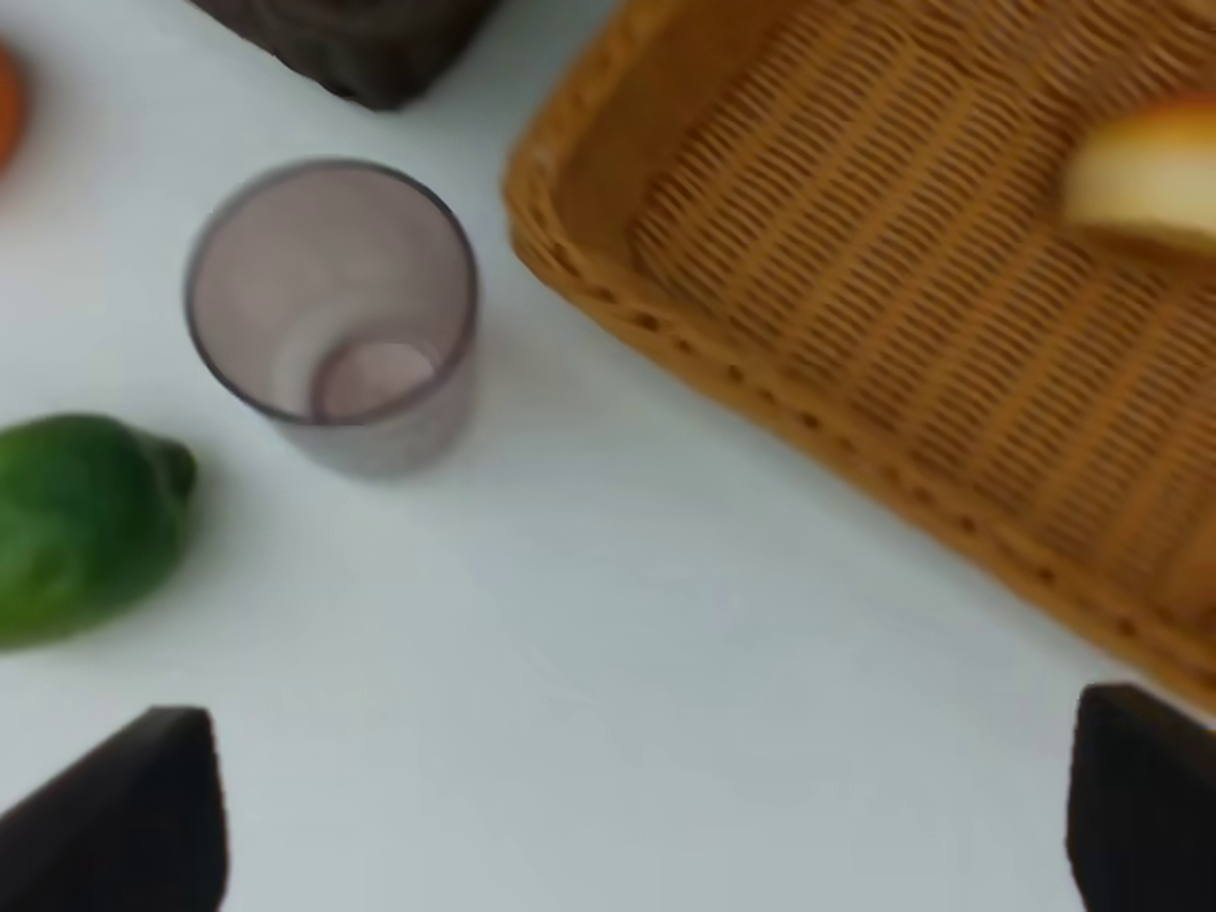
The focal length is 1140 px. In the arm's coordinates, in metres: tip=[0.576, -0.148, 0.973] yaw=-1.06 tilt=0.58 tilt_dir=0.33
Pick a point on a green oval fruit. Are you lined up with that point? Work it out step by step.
Green oval fruit: pixel (95, 493)
Where the gripper would land: (527, 701)
Error right in the image ≈ -0.117 m
Error up in the image ≈ 0.057 m
Image right, in the arm's axes = (cos(yaw), sin(yaw)) = (cos(-1.06), sin(-1.06)) = (0.489, -0.872)
Image up, in the arm's axes = (-sin(yaw), cos(yaw)) = (0.872, 0.489)
Move = error right * image right + error up * image up = -0.117 * (0.489, -0.872) + 0.057 * (0.872, 0.489) = (-0.008, 0.130) m
New position = tip + move = (0.576, -0.148) + (-0.008, 0.130) = (0.568, -0.018) m
Distance to move = sqrt((-0.008)^2 + 0.130^2) = 0.130 m
Lined up (within 0.02 m)? 0.130 >= 0.02, so no
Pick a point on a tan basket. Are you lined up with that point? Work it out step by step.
Tan basket: pixel (791, 194)
Where the gripper would land: (527, 701)
Error right in the image ≈ 0.090 m
Error up in the image ≈ 0.173 m
Image right, in the arm's axes = (cos(yaw), sin(yaw)) = (cos(-1.06), sin(-1.06)) = (0.489, -0.872)
Image up, in the arm's axes = (-sin(yaw), cos(yaw)) = (0.872, 0.489)
Move = error right * image right + error up * image up = 0.090 * (0.489, -0.872) + 0.173 * (0.872, 0.489) = (0.195, 0.006) m
New position = tip + move = (0.576, -0.148) + (0.195, 0.006) = (0.771, -0.142) m
Distance to move = sqrt(0.195^2 + 0.006^2) = 0.195 m
Lined up (within 0.02 m)? 0.195 >= 0.02, so no
